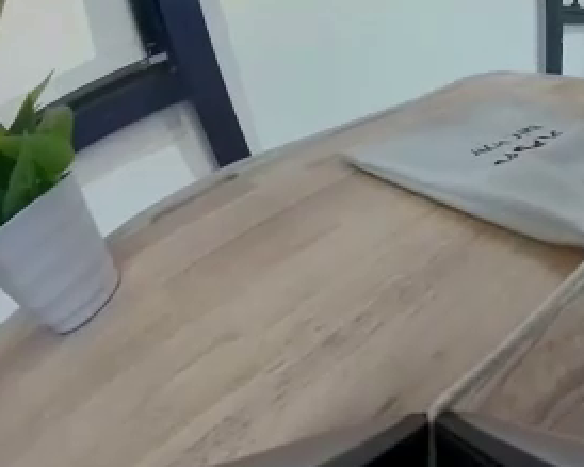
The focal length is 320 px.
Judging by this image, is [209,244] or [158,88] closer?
[209,244]

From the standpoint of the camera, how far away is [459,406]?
10.4 cm

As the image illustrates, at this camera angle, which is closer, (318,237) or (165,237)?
(318,237)

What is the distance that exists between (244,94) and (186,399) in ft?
2.520

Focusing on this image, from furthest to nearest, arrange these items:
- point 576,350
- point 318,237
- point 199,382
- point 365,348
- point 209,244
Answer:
point 209,244 → point 318,237 → point 199,382 → point 365,348 → point 576,350

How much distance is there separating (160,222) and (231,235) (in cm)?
13.6

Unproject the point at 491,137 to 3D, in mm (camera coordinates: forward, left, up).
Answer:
(276, -193, 104)

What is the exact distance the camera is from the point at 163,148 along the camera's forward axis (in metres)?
0.736

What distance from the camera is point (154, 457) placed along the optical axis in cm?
13.6

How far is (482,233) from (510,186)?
0.165 ft

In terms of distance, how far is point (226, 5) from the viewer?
0.709 m

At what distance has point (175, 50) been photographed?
0.626 metres

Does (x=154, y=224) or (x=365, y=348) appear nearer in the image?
(x=365, y=348)

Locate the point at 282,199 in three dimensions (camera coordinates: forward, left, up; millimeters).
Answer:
(314, 9, 32)

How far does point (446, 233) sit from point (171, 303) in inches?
7.55

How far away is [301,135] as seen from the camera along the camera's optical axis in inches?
35.36

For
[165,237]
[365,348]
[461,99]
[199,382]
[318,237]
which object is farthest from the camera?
[461,99]

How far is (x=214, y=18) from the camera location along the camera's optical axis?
71.0 centimetres

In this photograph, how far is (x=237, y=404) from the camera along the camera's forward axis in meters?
0.143

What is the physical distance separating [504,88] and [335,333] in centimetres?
54.5

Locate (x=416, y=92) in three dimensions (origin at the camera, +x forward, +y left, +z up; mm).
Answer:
(996, -390, 491)

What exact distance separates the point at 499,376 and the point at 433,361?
0.093ft

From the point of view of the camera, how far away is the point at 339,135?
0.440 meters
